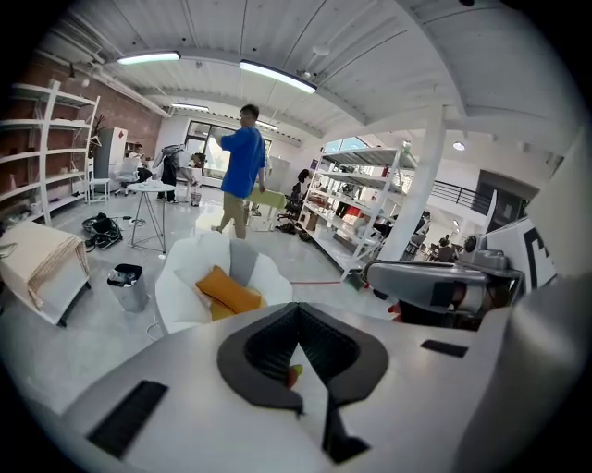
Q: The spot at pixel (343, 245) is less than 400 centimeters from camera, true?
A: yes
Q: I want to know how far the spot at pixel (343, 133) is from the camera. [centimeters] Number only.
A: 304.6
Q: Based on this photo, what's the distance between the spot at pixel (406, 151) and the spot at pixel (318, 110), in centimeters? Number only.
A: 246.2
